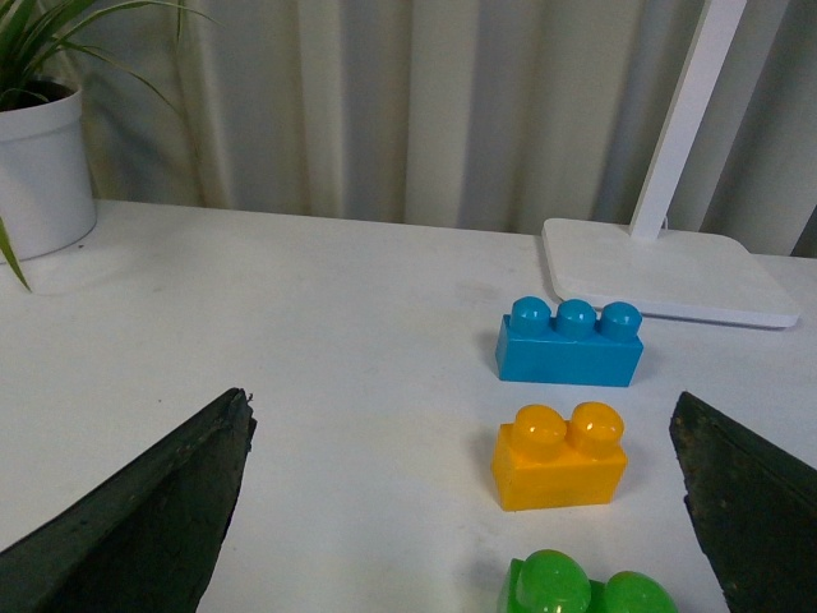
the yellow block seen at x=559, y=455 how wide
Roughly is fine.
7 centimetres
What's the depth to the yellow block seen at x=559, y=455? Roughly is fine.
27 centimetres
